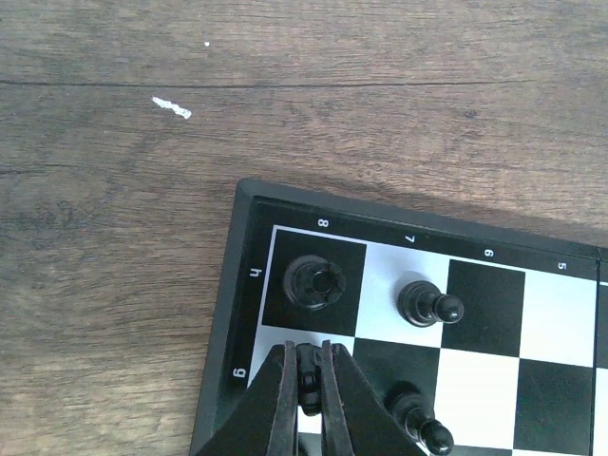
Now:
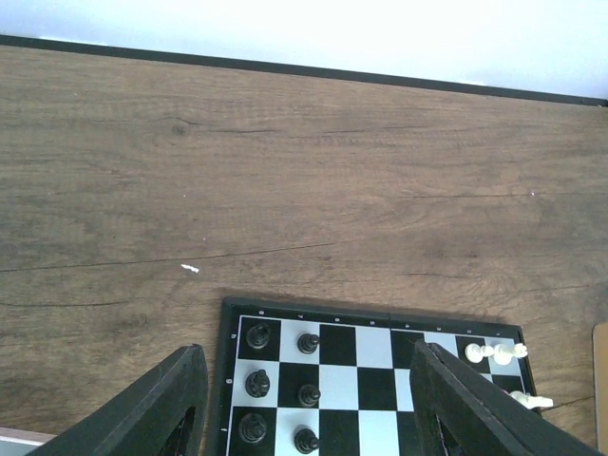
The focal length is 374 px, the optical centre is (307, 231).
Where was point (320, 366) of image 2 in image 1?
[443, 352]
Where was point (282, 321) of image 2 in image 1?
[369, 247]
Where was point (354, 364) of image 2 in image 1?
[515, 352]
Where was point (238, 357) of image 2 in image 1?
[264, 322]
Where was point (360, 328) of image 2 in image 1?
[536, 275]
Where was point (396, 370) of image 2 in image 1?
[599, 373]
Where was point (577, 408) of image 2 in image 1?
out of view
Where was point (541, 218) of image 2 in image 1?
out of view
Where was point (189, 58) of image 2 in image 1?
out of view
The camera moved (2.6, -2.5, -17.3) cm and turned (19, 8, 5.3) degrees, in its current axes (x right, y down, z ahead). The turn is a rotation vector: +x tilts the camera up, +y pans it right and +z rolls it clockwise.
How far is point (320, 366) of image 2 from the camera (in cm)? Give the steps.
Same point in image 1: (443, 352)
Lens distortion: small
Without the rotation = (443, 352) rotated by (-19, -8, -5.3) degrees = (422, 488)
Disparity in y = 488 - 366 = 122 px
Pixels from centre = 488 - 231 = 257 px
Depth = (focal length × move down - pixels from centre × move ahead) / disparity = (374 × (-2.5) - 257 × (-17.3)) / 122 = (-935 - (-4446.1)) / 122 = 3511.1 / 122 = 28.8 cm
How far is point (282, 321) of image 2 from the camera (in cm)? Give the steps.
Same point in image 1: (369, 247)
Lens distortion: small
Without the rotation = (369, 247) rotated by (-19, -8, -5.3) degrees = (326, 373)
Disparity in y = 373 - 321 = 52 px
Pixels from centre = 373 - 231 = 142 px
Depth = (focal length × move down - pixels from centre × move ahead) / disparity = (374 × (-2.5) - 142 × (-17.3)) / 52 = (-935 - (-2456.6)) / 52 = 1521.6 / 52 = 29.3 cm
